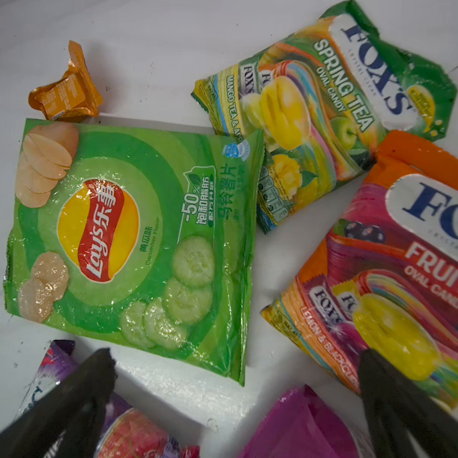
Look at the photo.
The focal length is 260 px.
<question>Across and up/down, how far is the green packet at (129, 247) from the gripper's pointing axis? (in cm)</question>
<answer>left: 8.6; down: 2.3</answer>
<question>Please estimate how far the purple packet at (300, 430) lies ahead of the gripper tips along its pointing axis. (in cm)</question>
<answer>2.0</answer>
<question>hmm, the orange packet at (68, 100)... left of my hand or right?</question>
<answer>left</answer>
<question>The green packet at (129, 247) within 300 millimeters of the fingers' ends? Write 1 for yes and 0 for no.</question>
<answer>1</answer>
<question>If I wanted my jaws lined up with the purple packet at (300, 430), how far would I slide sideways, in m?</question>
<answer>right: 0.038</answer>
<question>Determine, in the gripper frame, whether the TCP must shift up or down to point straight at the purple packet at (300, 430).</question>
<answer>down</answer>
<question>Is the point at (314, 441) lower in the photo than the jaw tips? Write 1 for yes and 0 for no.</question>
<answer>1</answer>
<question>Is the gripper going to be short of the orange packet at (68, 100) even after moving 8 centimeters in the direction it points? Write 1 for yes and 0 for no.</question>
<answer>1</answer>
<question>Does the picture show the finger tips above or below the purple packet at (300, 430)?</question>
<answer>above</answer>
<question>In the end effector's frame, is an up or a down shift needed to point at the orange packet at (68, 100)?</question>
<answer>up</answer>
